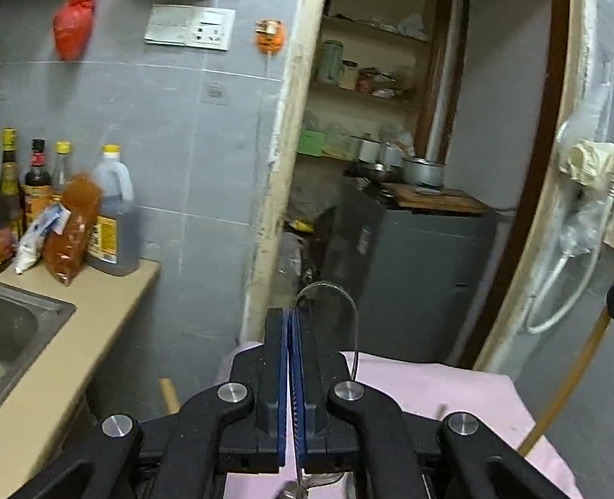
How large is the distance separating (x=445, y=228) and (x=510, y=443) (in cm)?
85.9

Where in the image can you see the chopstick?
(586, 359)

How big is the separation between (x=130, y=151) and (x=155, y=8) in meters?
0.304

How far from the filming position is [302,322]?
0.115 metres

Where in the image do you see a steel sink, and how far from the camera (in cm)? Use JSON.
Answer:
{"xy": [11, 323], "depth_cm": 49.5}

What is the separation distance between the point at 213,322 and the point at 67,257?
0.372 meters

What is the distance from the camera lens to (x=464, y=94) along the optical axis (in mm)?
1627

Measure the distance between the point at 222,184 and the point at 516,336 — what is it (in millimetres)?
907

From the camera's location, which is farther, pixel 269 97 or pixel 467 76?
pixel 467 76

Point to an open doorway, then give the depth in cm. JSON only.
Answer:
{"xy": [413, 107], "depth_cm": 195.7}

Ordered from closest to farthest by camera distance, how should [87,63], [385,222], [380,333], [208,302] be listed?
[87,63] < [208,302] < [385,222] < [380,333]

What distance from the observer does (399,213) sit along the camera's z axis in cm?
115.8

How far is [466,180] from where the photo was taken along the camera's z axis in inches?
61.93

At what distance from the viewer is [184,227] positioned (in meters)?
0.750

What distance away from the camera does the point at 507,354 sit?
38.05 inches

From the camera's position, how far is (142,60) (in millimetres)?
610

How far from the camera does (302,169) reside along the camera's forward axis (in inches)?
79.67

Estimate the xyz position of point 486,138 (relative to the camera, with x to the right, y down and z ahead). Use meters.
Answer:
(0.788, -0.470, 1.420)

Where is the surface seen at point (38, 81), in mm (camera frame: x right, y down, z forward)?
(-595, -364, 592)

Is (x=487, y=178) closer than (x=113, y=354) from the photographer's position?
No
